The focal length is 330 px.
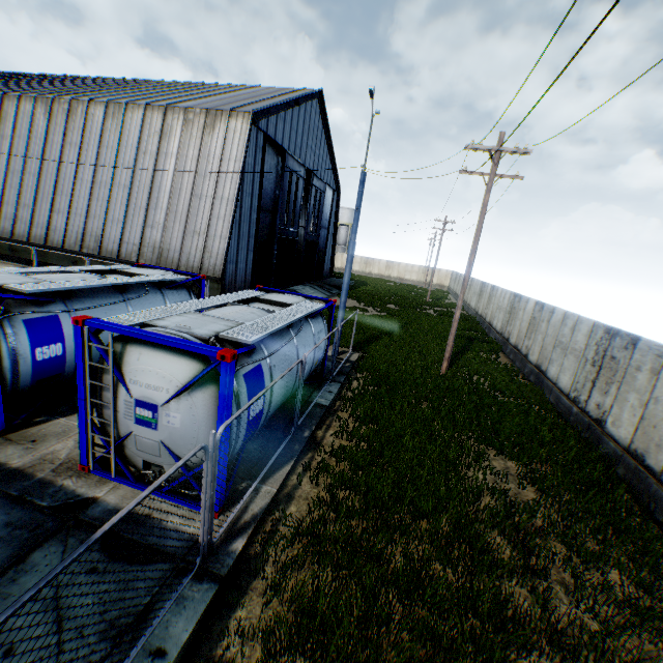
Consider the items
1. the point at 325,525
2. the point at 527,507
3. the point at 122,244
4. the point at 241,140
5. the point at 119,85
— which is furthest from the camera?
the point at 119,85

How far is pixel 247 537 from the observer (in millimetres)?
5480

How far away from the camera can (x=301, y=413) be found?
31.6 feet

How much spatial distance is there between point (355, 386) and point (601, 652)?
881 centimetres

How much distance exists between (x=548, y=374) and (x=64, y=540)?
53.3 feet

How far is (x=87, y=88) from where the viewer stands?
26266 mm

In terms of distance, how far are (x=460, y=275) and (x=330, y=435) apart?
44.4m

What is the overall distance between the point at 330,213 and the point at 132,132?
22.4m

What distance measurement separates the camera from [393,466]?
7.85m

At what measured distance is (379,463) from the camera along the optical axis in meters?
7.82

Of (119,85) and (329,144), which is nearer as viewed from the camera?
(119,85)

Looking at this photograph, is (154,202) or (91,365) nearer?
(91,365)

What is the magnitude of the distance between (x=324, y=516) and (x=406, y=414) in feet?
14.6

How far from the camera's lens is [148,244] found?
800 inches

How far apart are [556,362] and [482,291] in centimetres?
1848

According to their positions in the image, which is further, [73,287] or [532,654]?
[73,287]

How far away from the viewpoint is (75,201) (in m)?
21.5

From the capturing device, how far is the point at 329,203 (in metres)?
38.6

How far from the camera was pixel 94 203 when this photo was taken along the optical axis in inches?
835

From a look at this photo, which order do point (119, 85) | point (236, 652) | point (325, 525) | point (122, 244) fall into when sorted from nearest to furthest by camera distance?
point (236, 652), point (325, 525), point (122, 244), point (119, 85)

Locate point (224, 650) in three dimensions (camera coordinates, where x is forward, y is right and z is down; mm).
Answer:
(4000, -1294, 3844)

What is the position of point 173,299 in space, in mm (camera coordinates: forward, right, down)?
(11328, -5399, -1080)

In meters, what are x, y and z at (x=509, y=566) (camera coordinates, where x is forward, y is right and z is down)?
(5.42, 2.91, 3.84)
